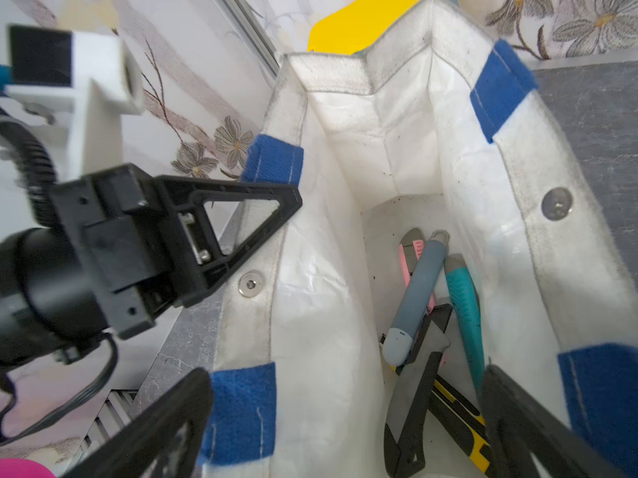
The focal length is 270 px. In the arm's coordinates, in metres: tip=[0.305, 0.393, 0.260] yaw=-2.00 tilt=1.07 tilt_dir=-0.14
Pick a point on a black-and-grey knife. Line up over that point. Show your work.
Black-and-grey knife: pixel (412, 398)
Where the gripper would land: (446, 398)
Gap right in the image ≈ -0.023 m
Gap up in the image ≈ -0.001 m
Image right, in the arm's axes = (cos(yaw), sin(yaw)) = (cos(-2.00), sin(-2.00)) = (-0.416, -0.909)
Image up, in the arm's axes = (-sin(yaw), cos(yaw)) = (0.909, -0.416)
Move = gap right × image right + gap up × image up = -0.023 × (-0.416, -0.909) + (-0.001) × (0.909, -0.416) = (0.009, 0.021) m
Goal = tip + move = (0.305, 0.393) + (0.009, 0.021) = (0.314, 0.414) m
Distance to move = √(0.009² + 0.021²) = 0.023 m
Lined up before the move (within 0.02 m)? 0.023 ≥ 0.02, so no
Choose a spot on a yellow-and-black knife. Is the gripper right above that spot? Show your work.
Yellow-and-black knife: pixel (458, 418)
Where the gripper would land: (446, 398)
Gap right in the image ≈ 0.009 m
Gap up in the image ≈ -0.015 m
Image right, in the arm's axes = (cos(yaw), sin(yaw)) = (cos(-2.00), sin(-2.00)) = (-0.416, -0.909)
Image up, in the arm's axes = (-sin(yaw), cos(yaw)) = (0.909, -0.416)
Move = gap right × image right + gap up × image up = 0.009 × (-0.416, -0.909) + (-0.015) × (0.909, -0.416) = (-0.017, -0.002) m
Goal = tip + move = (0.305, 0.393) + (-0.017, -0.002) = (0.288, 0.391) m
Distance to move = √((-0.017)² + (-0.002)²) = 0.017 m
Lined up (within 0.02 m)? 0.017 < 0.02, so yes
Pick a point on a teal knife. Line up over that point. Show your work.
Teal knife: pixel (466, 314)
Where the gripper would land: (446, 398)
Gap right in the image ≈ 0.033 m
Gap up in the image ≈ 0.071 m
Image right, in the arm's axes = (cos(yaw), sin(yaw)) = (cos(-2.00), sin(-2.00)) = (-0.416, -0.909)
Image up, in the arm's axes = (-sin(yaw), cos(yaw)) = (0.909, -0.416)
Move = gap right × image right + gap up × image up = 0.033 × (-0.416, -0.909) + 0.071 × (0.909, -0.416) = (0.051, -0.060) m
Goal = tip + move = (0.305, 0.393) + (0.051, -0.060) = (0.356, 0.333) m
Distance to move = √(0.051² + (-0.060)²) = 0.079 m
Lined up before the move (within 0.02 m)? 0.079 ≥ 0.02, so no
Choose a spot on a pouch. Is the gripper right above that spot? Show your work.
Pouch: pixel (317, 289)
Where the gripper would land: (446, 398)
Gap right in the image ≈ -0.048 m
Gap up in the image ≈ 0.058 m
Image right, in the arm's axes = (cos(yaw), sin(yaw)) = (cos(-2.00), sin(-2.00)) = (-0.416, -0.909)
Image up, in the arm's axes = (-sin(yaw), cos(yaw)) = (0.909, -0.416)
Move = gap right × image right + gap up × image up = -0.048 × (-0.416, -0.909) + 0.058 × (0.909, -0.416) = (0.073, 0.020) m
Goal = tip + move = (0.305, 0.393) + (0.073, 0.020) = (0.378, 0.413) m
Distance to move = √(0.073² + 0.020²) = 0.076 m
Lined up (within 0.02 m)? 0.076 ≥ 0.02, so no
